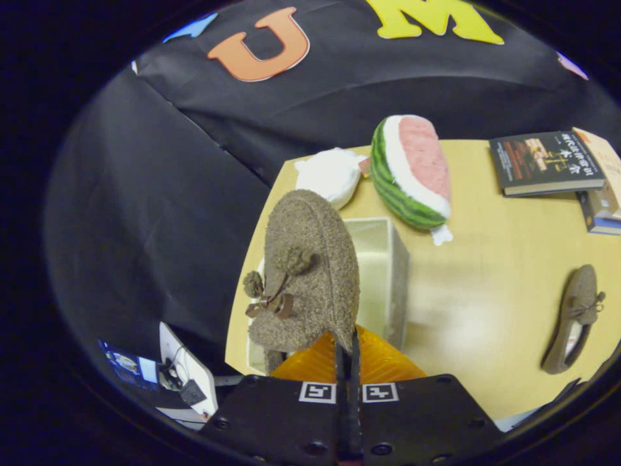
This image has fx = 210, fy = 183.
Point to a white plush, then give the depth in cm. <330, 175>, 43.8cm
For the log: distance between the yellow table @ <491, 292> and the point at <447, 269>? About 9.9cm apart.
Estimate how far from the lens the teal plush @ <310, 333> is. I can't see the teal plush here.
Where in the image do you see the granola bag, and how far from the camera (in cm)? I don't see the granola bag anywhere in the frame.
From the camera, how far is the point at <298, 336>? The camera is 11.6cm from the point at <298, 336>.
